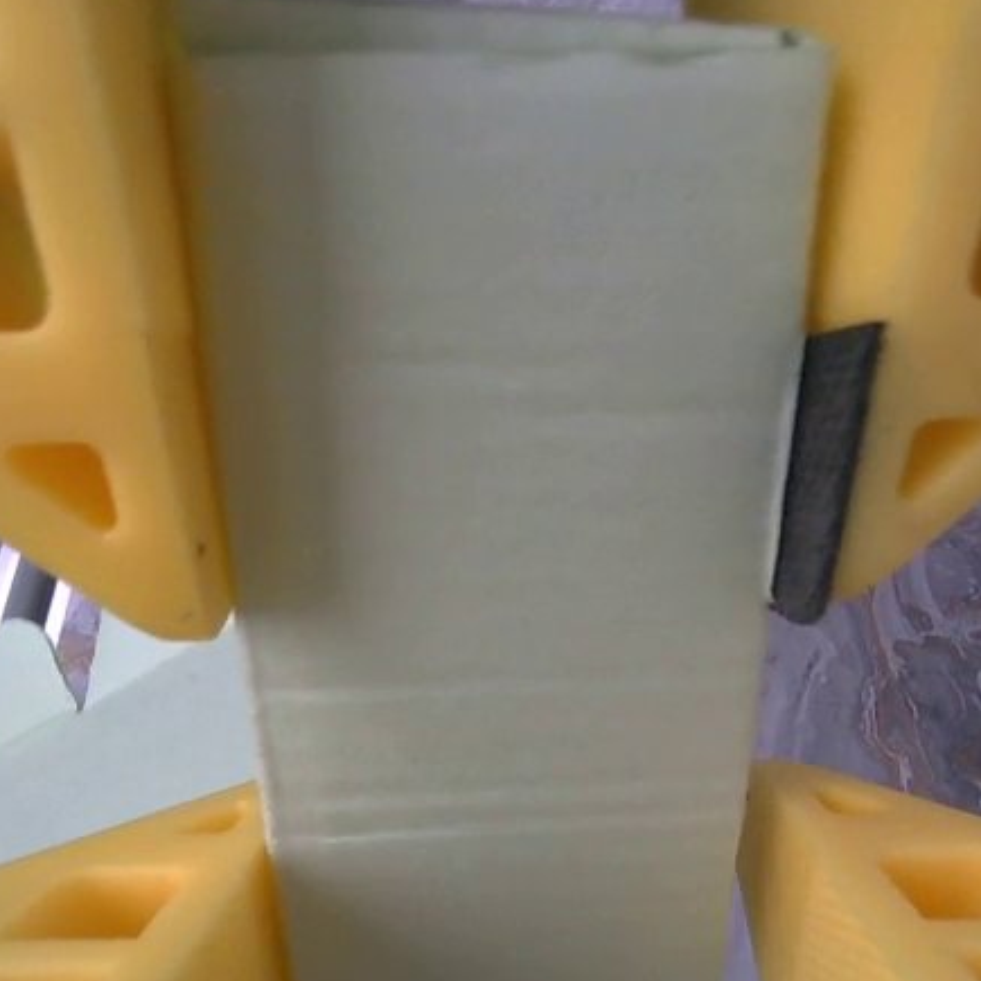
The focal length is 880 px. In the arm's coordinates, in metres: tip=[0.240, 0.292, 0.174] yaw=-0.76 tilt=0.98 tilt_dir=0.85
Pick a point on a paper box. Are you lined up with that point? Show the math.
Paper box: pixel (506, 386)
Spot straight below the gripper: (529, 810)
Gap right in the picture ≈ 0.001 m
Gap up in the picture ≈ 0.016 m
Picture right, in the arm's axes = (cos(yaw), sin(yaw)) = (cos(-0.76), sin(-0.76)) = (0.725, -0.689)
Picture up, in the arm's axes = (-sin(yaw), cos(yaw)) = (0.689, 0.725)
Move = gap right × picture right + gap up × picture up = 0.001 × (0.725, -0.689) + 0.016 × (0.689, 0.725) = (0.012, 0.011) m
New position = tip + move = (0.240, 0.292) + (0.012, 0.011) = (0.252, 0.303) m
Length of the move = √(0.012² + 0.011²) = 0.016 m
Lined up (within 0.02 m)? 0.016 < 0.02, so yes
